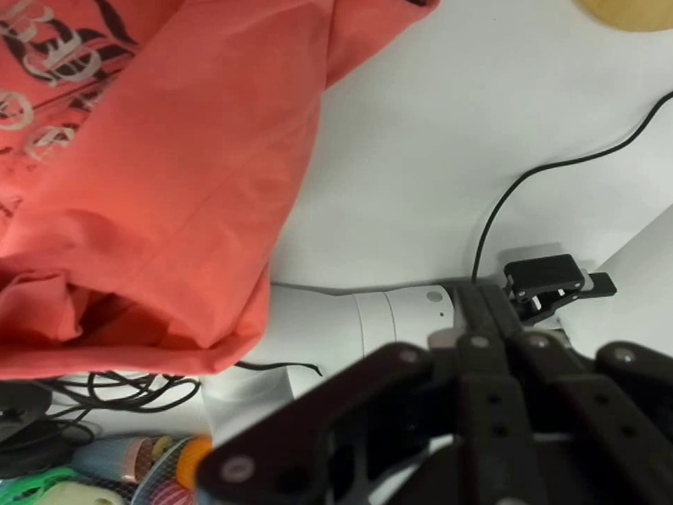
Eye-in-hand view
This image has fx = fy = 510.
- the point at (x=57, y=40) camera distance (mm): 246
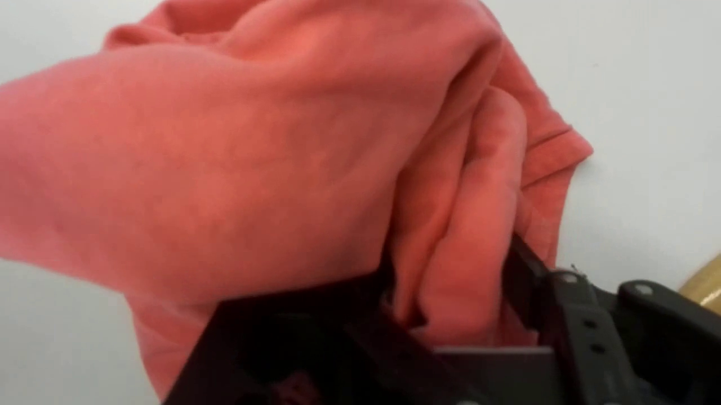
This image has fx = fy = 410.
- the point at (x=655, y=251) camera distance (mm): 185
